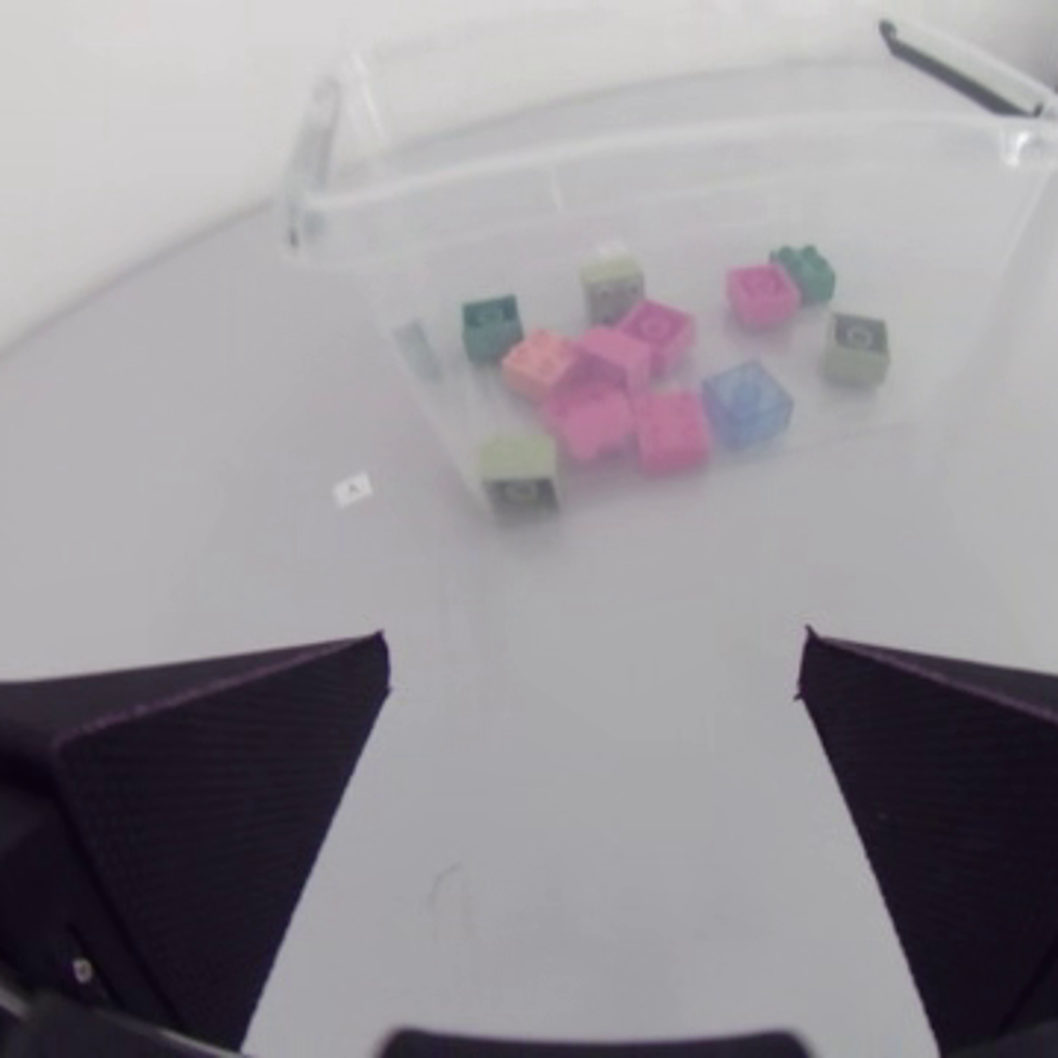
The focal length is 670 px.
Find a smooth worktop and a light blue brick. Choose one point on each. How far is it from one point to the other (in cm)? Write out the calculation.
Smooth worktop: pixel (1003, 501), depth ~ 28.0 cm
Light blue brick: pixel (745, 407), depth ~ 26.4 cm
Difference in the image plane ~ 14.3 cm
Depth difference = 28.0 - 26.4 = 1.6 cm
Distance = sqrt(difference in the image plane**2 + depth difference**2) = sqrt(14.3**2 + 1.6**2) = 14.4 cm
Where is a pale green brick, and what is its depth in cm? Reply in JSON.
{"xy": [524, 474], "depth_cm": 26.8}
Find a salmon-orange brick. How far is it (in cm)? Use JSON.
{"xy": [539, 365], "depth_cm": 21.4}
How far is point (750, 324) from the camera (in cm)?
21.7
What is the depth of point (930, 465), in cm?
29.6
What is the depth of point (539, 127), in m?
0.551
